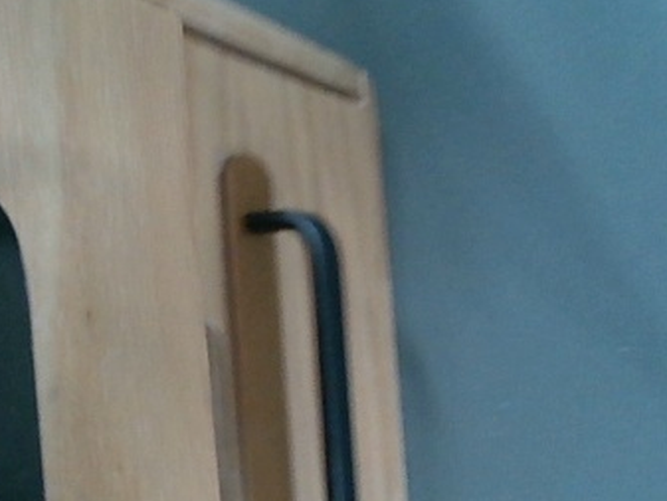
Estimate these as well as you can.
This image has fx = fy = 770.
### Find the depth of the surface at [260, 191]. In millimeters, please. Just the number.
274

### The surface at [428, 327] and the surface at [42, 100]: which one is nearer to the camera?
surface at [42, 100]

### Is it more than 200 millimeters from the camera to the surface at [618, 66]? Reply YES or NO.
YES.

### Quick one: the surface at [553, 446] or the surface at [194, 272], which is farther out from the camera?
surface at [553, 446]

